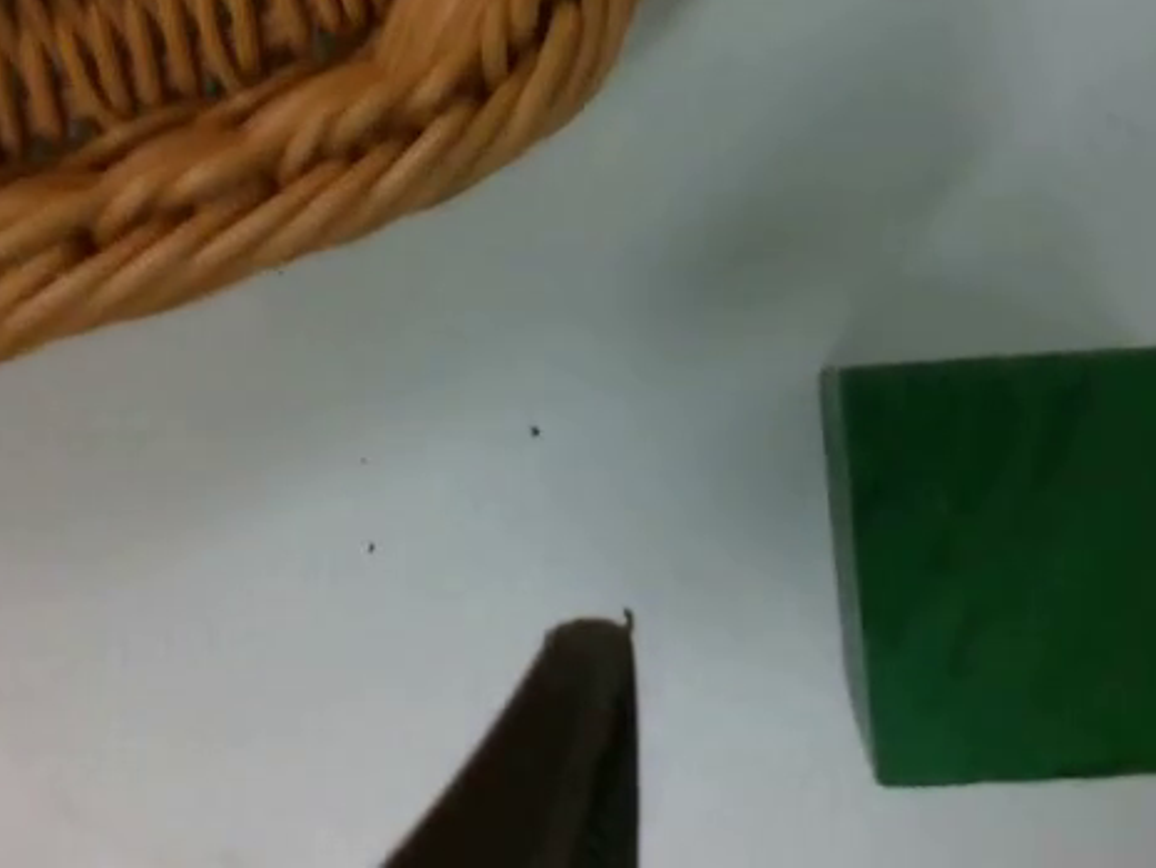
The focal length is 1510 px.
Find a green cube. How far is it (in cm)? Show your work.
Pixel: (1057, 555)
Edges: (1045, 353), (1077, 777)
Size in the image = √((1077 − 1045)² + (777 − 353)²) = 425 px
Real size ≈ 4.8 cm
Distance = focal length × real size ÷ size in the image = 1510 × 4.8 ÷ 425 = 17.1 cm
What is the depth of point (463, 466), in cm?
22.7
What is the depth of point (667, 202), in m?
0.23
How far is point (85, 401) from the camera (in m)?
0.23
